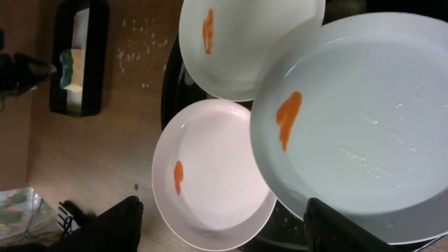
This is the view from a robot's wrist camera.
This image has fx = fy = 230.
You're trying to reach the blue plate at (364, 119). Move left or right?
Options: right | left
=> right
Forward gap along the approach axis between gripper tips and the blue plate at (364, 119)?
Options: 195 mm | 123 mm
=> 123 mm
